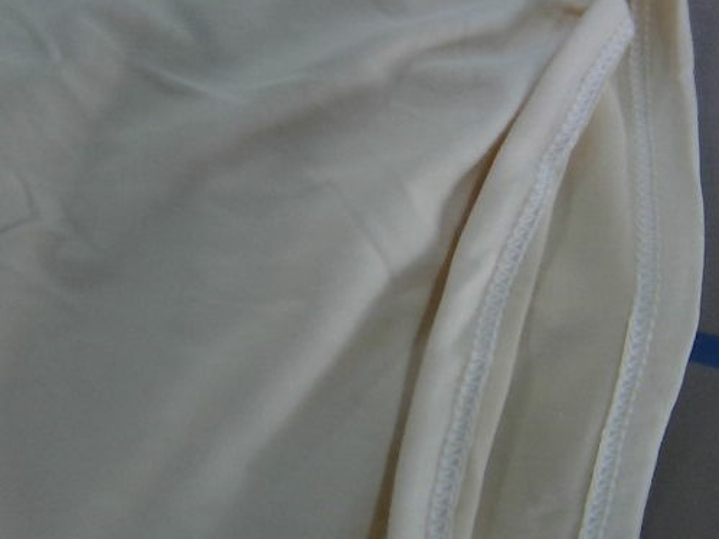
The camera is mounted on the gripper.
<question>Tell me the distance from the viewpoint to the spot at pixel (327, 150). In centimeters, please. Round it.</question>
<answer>21 cm</answer>
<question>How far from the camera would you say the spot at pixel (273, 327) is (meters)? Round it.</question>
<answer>0.20 m</answer>
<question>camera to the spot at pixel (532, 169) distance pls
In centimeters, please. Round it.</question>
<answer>21 cm</answer>
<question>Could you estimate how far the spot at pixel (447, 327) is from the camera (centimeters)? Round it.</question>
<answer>20 cm</answer>
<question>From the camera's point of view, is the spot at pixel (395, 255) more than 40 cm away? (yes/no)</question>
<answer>no</answer>
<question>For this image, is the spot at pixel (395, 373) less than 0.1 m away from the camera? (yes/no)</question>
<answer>no</answer>
